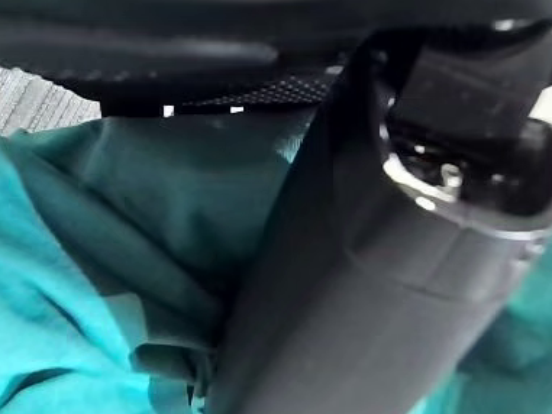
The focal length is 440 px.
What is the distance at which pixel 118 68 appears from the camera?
6.2cm

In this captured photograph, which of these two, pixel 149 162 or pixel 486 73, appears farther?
pixel 149 162

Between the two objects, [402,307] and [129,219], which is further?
[129,219]

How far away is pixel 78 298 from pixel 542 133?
8.0 cm

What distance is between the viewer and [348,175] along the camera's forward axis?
0.061m

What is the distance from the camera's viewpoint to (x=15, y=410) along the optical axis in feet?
0.249

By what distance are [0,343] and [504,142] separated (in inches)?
3.40

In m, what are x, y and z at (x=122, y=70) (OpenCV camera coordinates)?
(-0.023, -0.020, 0.063)

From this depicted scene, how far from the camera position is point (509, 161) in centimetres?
6.3

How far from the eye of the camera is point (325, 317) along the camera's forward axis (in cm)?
6.7

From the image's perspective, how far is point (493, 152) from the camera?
0.063 metres

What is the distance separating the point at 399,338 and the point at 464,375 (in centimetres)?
4.3

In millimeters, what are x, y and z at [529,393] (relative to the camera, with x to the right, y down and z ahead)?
(49, 36, 93)

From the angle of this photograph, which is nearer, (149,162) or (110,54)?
(110,54)

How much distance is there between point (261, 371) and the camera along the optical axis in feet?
0.254

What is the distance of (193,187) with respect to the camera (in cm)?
8.5

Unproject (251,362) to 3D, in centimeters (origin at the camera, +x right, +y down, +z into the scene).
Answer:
(-0.5, 2.8, 7.9)

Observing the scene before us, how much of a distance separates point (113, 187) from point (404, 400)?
6.6 centimetres

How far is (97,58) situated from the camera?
59mm

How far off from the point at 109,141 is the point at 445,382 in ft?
0.289

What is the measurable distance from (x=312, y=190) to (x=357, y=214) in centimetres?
1.0
